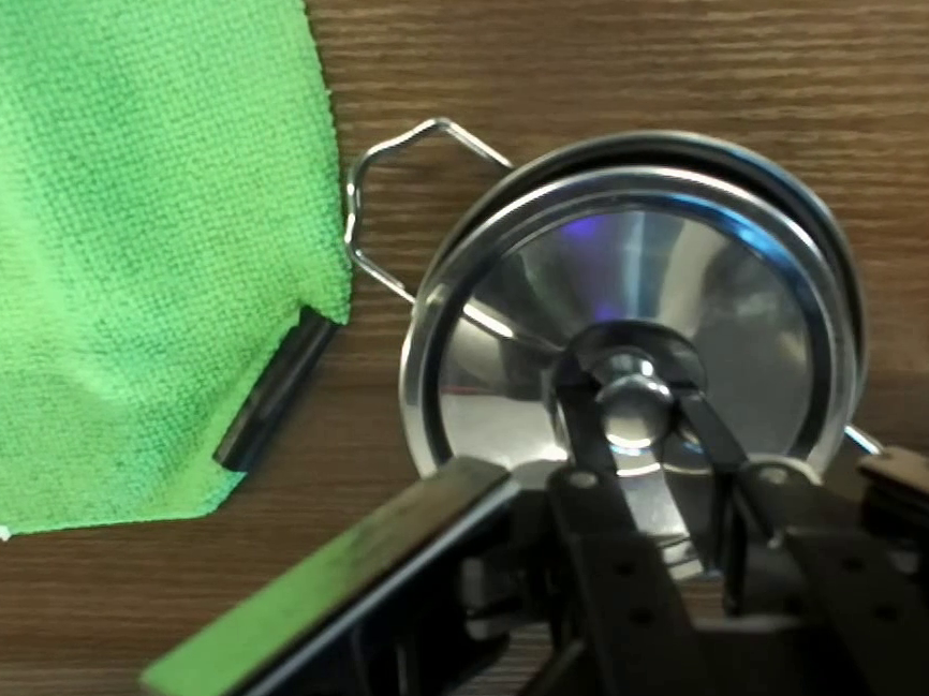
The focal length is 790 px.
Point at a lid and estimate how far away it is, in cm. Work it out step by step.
Location: (635, 243)
Opposite edges: (413, 319), (851, 316)
Apparent span = sqrt((851 - 413)**2 + (319 - 316)**2) = 438 px
Physical span ~ 9.7 cm
Depth = focal length * physical span / apparent span = 790 * 9.7 / 438 = 17.5 cm
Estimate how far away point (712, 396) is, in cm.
18.1
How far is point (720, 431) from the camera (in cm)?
14.8
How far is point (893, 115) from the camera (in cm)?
18.4
